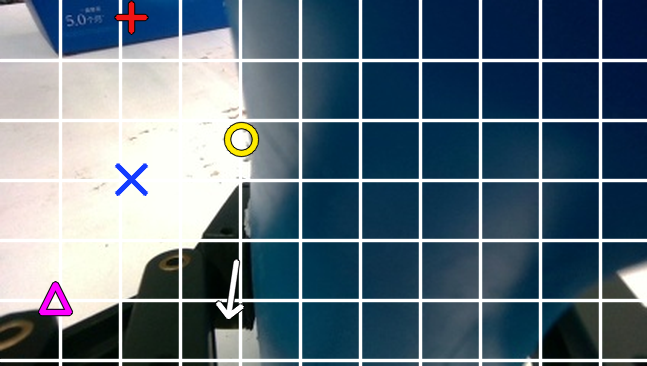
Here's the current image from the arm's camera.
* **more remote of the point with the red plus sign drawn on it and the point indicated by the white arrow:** point with the red plus sign drawn on it
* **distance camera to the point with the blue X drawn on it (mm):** 208
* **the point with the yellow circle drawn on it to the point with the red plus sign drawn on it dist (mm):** 236
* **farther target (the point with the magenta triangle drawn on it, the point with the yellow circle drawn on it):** point with the yellow circle drawn on it
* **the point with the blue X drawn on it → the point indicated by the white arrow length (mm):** 165
